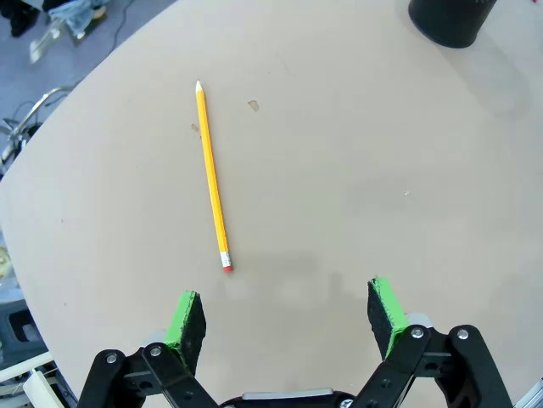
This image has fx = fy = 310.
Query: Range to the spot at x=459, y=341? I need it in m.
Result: 0.084 m
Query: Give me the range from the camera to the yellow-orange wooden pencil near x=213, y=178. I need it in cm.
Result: 26.3 cm
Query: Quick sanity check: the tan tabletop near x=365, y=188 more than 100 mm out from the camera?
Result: yes
